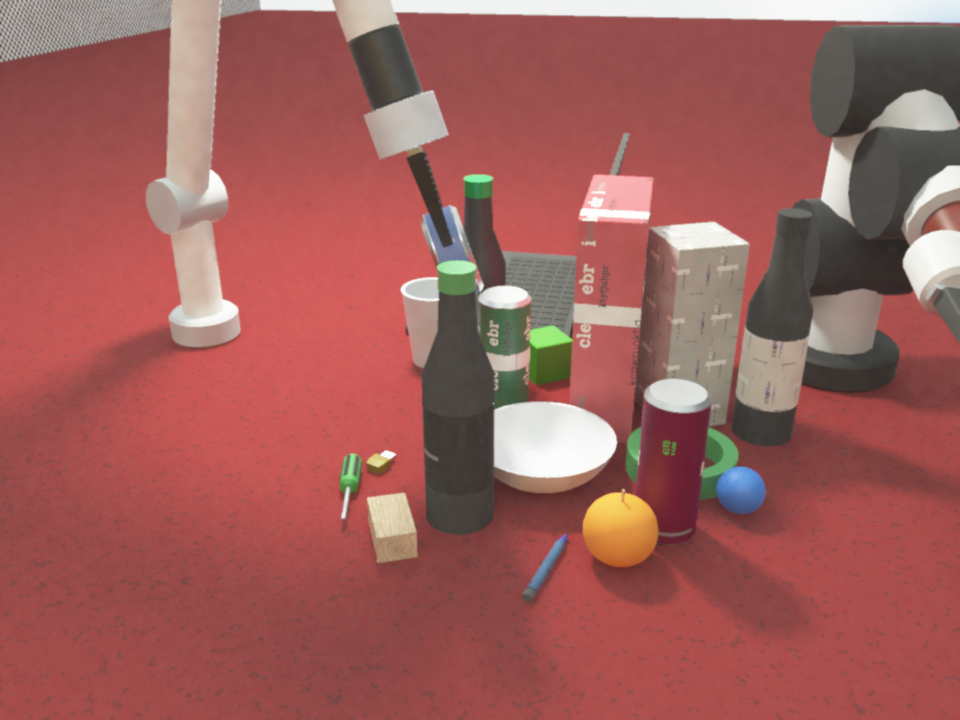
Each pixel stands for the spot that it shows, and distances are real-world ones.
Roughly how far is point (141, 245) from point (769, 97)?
1.944 meters

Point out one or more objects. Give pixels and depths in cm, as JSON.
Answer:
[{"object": "bottle", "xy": [775, 339], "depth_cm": 85.3}, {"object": "box", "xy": [610, 298], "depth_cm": 84.5}]

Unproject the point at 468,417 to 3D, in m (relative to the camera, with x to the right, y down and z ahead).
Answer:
(-0.009, 0.046, 0.725)

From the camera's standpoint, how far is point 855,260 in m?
0.951

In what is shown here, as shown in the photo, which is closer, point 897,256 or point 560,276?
point 897,256

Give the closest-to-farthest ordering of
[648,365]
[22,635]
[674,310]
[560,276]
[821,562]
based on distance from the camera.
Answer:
[22,635] → [821,562] → [674,310] → [648,365] → [560,276]

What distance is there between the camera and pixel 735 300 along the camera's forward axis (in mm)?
880

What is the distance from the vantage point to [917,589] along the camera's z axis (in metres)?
0.710

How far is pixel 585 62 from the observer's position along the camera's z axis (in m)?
3.337

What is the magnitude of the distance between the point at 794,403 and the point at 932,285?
0.188 meters

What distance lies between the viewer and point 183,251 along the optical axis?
1.072 m

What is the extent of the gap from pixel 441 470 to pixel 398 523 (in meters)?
0.056

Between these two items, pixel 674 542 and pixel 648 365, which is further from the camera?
pixel 648 365

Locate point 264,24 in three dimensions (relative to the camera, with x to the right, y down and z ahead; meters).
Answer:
(-1.087, -1.693, 4.571)

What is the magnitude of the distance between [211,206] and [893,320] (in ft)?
2.870

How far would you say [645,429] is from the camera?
2.386 ft

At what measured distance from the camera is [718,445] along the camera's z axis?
0.864 metres

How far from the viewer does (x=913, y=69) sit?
33.88 inches
